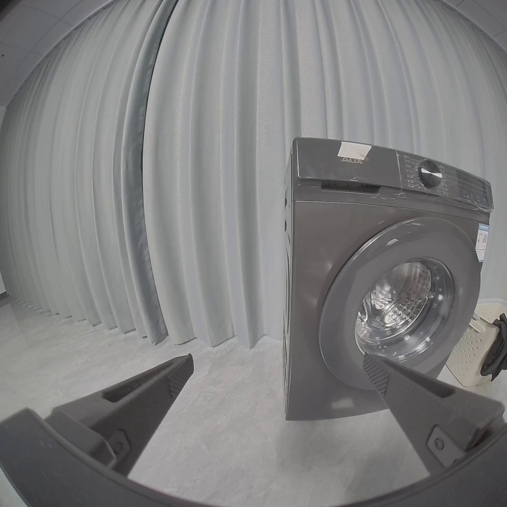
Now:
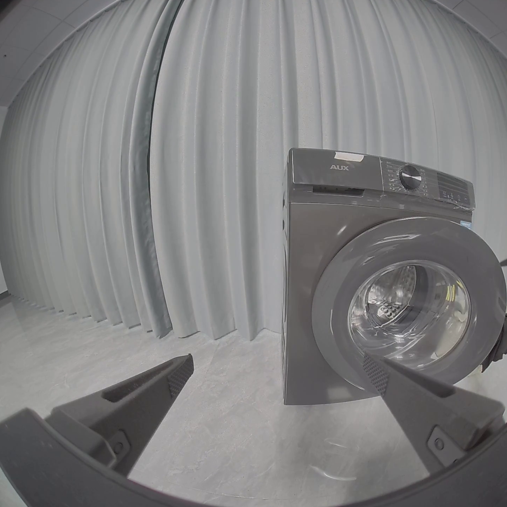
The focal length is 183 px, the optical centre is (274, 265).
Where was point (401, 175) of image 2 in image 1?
[420, 171]
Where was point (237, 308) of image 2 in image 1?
[236, 314]
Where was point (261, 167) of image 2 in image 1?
[261, 164]
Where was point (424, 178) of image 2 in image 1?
[444, 175]
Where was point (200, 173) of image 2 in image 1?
[196, 170]
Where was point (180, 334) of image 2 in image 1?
[176, 341]
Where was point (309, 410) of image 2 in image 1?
[313, 425]
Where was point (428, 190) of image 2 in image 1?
[448, 188]
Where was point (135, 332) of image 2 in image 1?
[130, 338]
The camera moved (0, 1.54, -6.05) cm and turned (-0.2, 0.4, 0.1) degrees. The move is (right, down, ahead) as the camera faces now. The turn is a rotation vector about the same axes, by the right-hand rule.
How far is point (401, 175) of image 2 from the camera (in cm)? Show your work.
Same point in image 1: (420, 171)
Lens distortion: too large to triangulate
Depth ~ 35.2 cm
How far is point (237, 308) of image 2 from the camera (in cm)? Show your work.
Same point in image 1: (236, 314)
Lens distortion: small
Corrected for the turn = (236, 314) rotated by (0.2, -0.4, -0.1) degrees = (235, 313)
Shift in y = 313 - 308 = 5 px, too small to triangulate
Depth ~ 97.1 cm
